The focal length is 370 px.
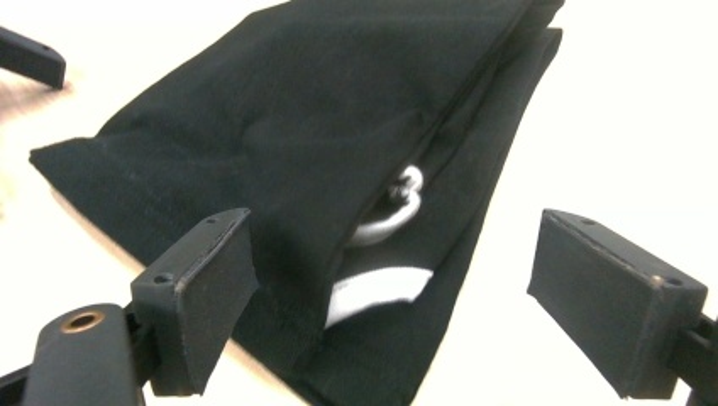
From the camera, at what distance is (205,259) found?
0.226ft

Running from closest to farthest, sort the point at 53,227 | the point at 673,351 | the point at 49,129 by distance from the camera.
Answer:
1. the point at 673,351
2. the point at 53,227
3. the point at 49,129

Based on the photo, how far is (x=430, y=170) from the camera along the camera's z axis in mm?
142

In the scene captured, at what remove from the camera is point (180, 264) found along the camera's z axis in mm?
66

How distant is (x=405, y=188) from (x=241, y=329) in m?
0.07

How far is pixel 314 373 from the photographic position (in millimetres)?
97

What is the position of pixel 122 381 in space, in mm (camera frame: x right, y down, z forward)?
(-30, 23, 46)

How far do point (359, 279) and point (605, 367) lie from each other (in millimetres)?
61

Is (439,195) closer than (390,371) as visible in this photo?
No

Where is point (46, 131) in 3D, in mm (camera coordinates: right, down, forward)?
(-174, -40, 203)

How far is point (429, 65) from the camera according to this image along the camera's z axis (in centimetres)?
14.9

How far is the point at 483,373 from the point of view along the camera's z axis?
114 millimetres

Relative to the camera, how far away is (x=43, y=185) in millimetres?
181

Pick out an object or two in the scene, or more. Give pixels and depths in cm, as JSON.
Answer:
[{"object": "white label", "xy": [378, 293], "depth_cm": 12.2}]

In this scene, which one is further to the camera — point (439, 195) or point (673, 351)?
point (439, 195)

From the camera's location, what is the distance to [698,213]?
135mm

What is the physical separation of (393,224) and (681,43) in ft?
0.61

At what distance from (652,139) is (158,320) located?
0.19 meters
